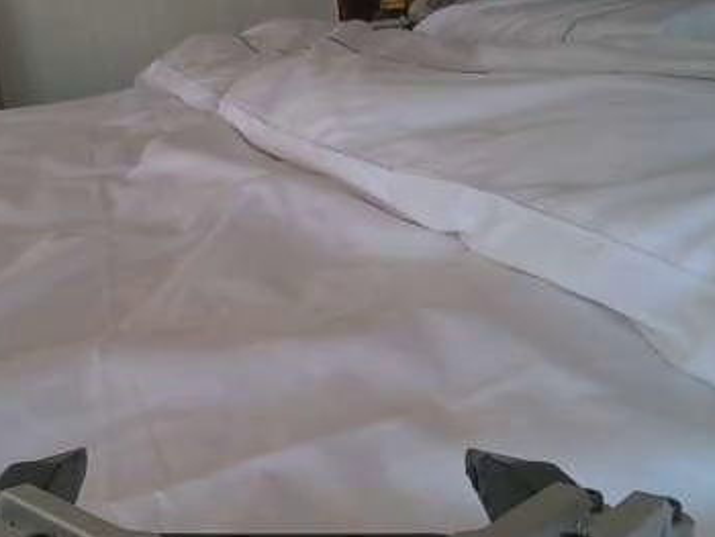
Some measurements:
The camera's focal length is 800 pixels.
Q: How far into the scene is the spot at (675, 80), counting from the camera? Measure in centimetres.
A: Roughly 57.8 cm.
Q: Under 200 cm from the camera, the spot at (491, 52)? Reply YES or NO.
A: YES
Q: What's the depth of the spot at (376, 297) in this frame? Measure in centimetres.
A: It's roughly 51.3 cm from the lens.
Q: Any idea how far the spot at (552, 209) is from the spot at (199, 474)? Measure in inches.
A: Around 9.5 in.
